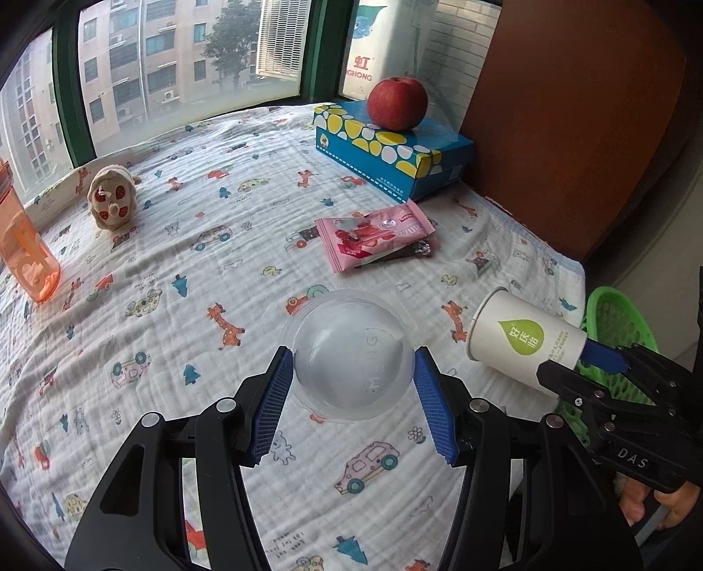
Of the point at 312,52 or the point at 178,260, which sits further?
the point at 312,52

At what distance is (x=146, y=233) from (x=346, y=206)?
273 mm

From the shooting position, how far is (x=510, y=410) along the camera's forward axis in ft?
0.660

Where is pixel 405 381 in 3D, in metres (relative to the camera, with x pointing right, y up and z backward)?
(0.026, -0.049, -0.128)

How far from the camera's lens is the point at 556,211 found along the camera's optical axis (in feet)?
1.105

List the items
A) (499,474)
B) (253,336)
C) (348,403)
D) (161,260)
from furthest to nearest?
(161,260), (253,336), (348,403), (499,474)

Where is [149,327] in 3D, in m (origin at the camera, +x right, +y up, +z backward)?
(-0.199, -0.043, -0.206)

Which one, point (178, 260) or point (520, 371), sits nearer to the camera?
point (520, 371)

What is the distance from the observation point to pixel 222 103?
1.589ft

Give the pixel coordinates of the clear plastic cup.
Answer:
(352, 352)

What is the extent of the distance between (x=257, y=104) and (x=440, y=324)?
0.675m

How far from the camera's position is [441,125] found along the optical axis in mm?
386

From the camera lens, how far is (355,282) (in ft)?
0.902

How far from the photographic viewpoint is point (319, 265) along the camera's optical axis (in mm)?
281

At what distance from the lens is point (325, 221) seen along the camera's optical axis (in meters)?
0.307

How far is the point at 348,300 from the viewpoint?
136mm

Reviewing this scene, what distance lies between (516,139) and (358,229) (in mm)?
295

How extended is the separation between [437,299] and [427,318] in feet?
0.091
